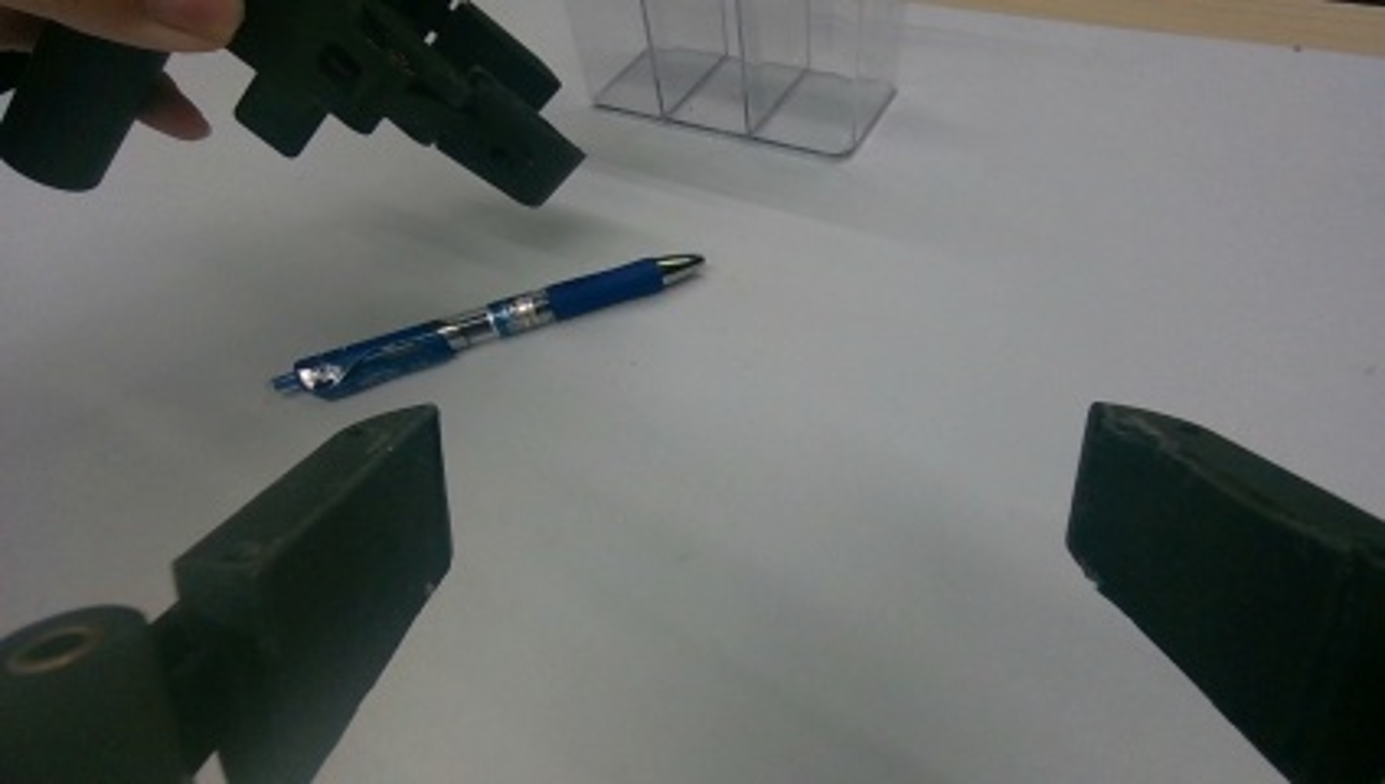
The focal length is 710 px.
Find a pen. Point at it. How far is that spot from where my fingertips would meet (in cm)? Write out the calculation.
Where the fingertips would meet: at (747, 432), depth ≈ 11.2 cm
Pen: at (357, 367), depth ≈ 23.2 cm
Forward = object depth - fingertip depth = 23.2 - 11.2 = 12.0 cm
Right of the fingertips ≈ -11.8 cm
Down from the fingertips ≈ -1.4 cm
Straight-line distance = sqrt(forward^2 + right^2 + down^2) = sqrt(12.0^2 + (-11.8)^2 + (-1.4)^2) = 16.9 cm
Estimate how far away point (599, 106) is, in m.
0.33
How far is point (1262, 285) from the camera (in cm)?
21.5
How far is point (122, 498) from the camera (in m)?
0.22
